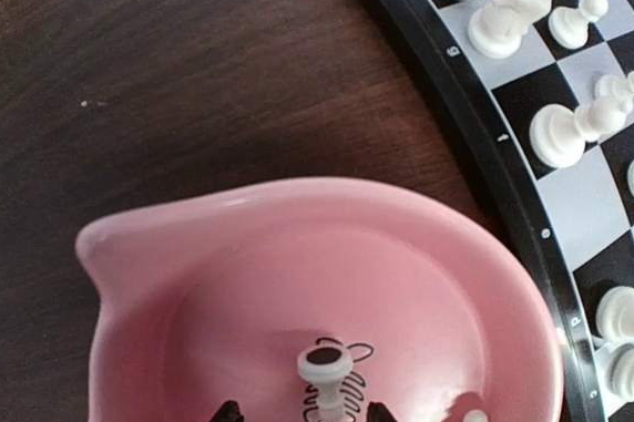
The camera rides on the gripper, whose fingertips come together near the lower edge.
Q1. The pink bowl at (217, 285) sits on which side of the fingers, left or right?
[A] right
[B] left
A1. [B]

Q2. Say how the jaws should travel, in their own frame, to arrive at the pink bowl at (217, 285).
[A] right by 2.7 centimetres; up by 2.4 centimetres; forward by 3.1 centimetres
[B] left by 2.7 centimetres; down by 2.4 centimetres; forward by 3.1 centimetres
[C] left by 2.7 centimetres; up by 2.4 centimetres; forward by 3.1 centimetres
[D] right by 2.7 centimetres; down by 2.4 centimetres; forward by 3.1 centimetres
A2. [C]

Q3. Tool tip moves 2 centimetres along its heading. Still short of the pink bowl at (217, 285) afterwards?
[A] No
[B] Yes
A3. [B]

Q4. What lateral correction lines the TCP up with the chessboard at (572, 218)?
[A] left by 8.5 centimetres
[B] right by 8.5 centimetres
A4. [B]

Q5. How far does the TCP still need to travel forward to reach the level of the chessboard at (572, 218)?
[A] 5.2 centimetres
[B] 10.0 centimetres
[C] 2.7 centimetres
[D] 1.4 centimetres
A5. [C]

